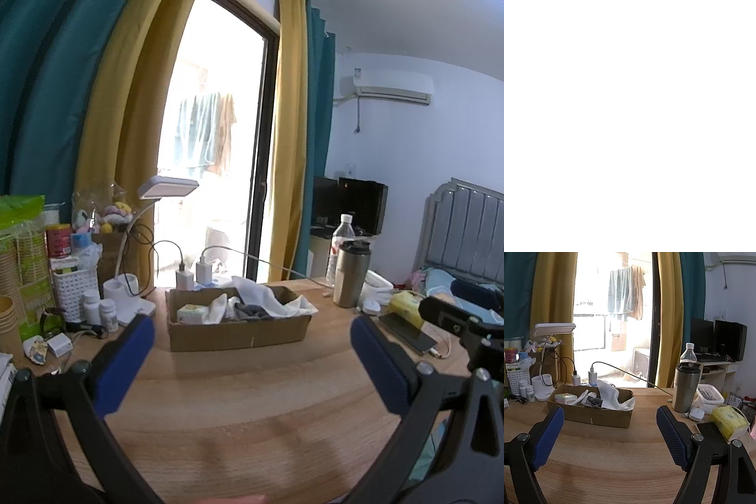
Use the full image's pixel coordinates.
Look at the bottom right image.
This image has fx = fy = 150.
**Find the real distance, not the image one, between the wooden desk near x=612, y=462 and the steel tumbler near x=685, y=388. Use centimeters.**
31.9 cm

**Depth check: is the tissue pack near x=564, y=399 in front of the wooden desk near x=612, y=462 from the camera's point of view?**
No

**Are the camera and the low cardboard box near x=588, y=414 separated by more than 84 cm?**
No

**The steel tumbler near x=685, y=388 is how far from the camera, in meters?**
0.467 m

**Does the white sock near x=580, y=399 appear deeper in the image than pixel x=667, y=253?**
No

